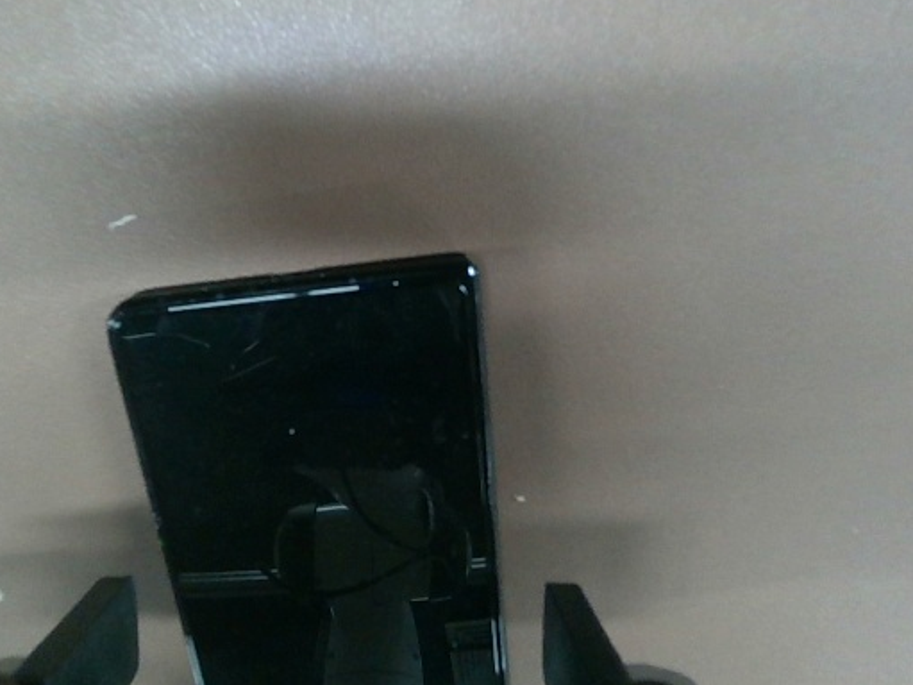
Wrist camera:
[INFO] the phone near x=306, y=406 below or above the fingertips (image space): above
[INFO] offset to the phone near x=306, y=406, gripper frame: left by 0.6 centimeters; up by 5.2 centimeters; back by 2.6 centimeters
